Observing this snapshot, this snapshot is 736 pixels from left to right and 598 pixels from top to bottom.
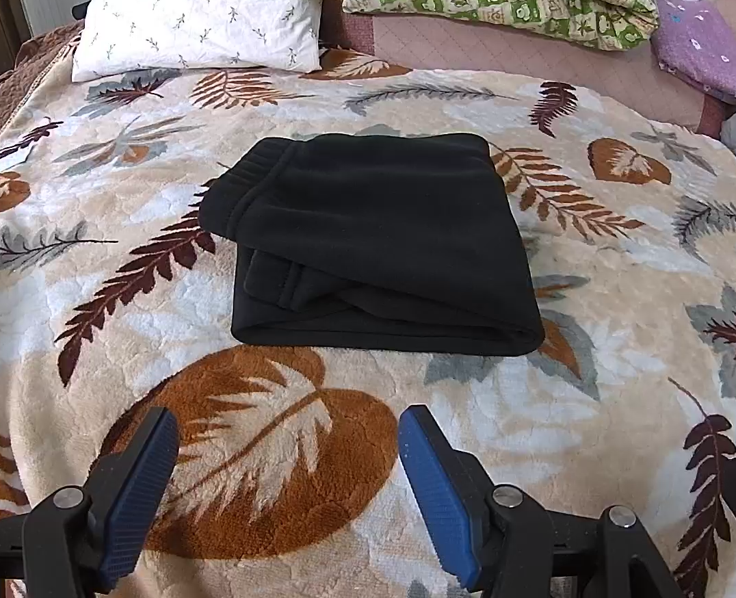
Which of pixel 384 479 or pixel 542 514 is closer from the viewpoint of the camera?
pixel 542 514

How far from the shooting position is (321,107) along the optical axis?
1.470ft

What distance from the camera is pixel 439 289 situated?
0.210m

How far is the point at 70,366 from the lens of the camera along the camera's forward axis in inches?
7.44

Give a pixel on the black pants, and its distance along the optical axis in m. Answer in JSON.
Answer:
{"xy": [377, 238], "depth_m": 0.219}

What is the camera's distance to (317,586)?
14.4 cm

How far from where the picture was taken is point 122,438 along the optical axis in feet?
0.553

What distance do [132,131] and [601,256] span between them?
0.492m

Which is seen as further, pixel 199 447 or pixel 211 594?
pixel 199 447

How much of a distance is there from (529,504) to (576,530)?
1.3 cm

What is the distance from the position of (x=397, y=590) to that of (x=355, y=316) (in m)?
0.137

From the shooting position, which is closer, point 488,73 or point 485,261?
point 485,261

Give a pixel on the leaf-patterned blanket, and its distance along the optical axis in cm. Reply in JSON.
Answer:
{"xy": [35, 279], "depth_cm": 23.2}

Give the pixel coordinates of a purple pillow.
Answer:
(705, 40)

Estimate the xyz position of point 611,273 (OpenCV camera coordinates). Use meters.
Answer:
(0.195, -0.020, 0.292)

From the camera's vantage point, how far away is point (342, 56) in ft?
1.838

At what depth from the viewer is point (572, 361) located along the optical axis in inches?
9.16

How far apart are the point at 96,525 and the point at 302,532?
0.117 meters

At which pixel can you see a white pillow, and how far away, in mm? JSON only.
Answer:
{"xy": [199, 19], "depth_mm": 457}

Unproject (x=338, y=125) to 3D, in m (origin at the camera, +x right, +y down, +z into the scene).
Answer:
(-0.025, -0.181, 0.415)

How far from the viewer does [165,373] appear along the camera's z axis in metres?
0.198
